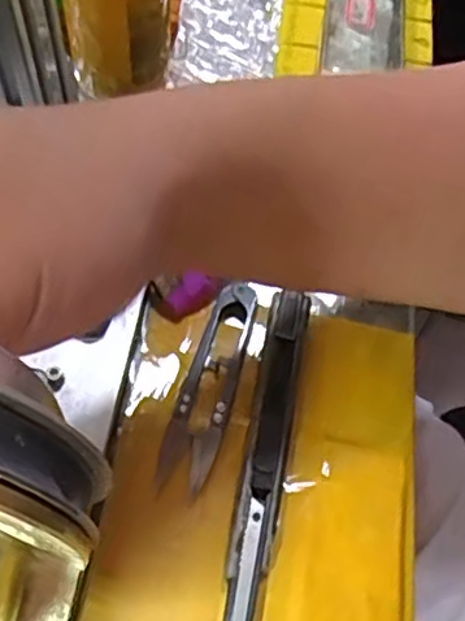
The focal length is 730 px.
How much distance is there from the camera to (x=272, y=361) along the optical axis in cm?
32.1

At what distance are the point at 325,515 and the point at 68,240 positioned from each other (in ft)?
0.588

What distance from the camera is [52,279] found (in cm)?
16.0

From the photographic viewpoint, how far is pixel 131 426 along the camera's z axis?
12.14 inches

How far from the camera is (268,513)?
0.285 metres

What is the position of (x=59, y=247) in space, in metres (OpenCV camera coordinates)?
(-0.038, -0.014, 0.160)

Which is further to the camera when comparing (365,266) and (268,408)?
(268,408)

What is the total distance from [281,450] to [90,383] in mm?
84

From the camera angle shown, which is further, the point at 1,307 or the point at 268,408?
the point at 268,408

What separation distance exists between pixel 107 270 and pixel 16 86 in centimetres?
15.7

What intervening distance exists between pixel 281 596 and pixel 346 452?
0.066m

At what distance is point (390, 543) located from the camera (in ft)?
0.959

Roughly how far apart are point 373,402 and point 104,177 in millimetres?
193

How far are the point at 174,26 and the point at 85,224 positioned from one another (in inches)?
11.84

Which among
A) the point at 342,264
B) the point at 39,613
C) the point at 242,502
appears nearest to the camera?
the point at 39,613

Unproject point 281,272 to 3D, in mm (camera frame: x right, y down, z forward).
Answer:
(17, -13, 250)

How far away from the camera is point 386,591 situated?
284mm

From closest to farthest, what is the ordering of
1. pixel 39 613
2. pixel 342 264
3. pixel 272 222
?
pixel 39 613
pixel 272 222
pixel 342 264

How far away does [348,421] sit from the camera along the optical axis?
1.039ft

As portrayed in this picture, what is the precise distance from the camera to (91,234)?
16.7 cm

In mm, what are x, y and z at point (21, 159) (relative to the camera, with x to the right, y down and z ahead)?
(-48, -34, 165)

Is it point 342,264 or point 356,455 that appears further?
point 356,455

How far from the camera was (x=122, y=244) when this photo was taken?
0.566ft
